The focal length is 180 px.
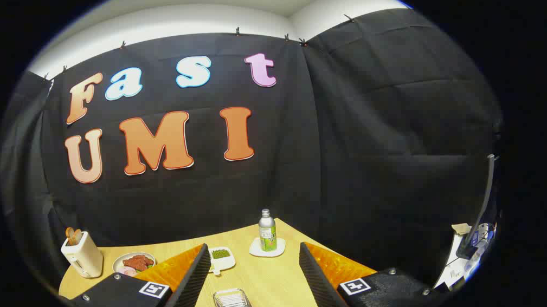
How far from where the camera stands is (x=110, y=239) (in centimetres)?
55.8

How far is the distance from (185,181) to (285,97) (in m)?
0.800

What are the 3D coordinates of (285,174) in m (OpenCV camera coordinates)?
(0.070, 0.138, 1.015)

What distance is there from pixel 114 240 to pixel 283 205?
106.1 cm

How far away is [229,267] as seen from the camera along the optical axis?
18.08 inches

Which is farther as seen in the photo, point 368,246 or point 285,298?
point 368,246

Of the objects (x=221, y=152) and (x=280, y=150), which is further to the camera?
(x=280, y=150)

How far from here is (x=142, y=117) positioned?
0.688m

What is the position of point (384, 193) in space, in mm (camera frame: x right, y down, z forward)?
(547, 200, 722)

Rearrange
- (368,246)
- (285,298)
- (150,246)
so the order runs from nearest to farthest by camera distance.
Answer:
(285,298) < (150,246) < (368,246)

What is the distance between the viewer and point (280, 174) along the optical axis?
1017mm

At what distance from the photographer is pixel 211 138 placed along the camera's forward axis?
33.24 inches

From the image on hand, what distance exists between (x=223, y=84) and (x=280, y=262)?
3.240 ft

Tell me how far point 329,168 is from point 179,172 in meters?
0.835

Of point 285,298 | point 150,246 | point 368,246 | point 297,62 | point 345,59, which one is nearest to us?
point 285,298

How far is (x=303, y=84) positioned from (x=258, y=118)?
0.427 meters

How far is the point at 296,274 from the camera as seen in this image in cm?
42.0

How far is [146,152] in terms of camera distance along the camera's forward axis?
2.275 feet

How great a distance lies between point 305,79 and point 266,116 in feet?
1.416

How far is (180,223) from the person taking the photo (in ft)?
2.459

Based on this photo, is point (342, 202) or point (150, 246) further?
point (342, 202)

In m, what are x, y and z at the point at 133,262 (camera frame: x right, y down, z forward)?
(-0.522, 0.459, 0.383)

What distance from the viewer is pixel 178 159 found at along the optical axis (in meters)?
0.766
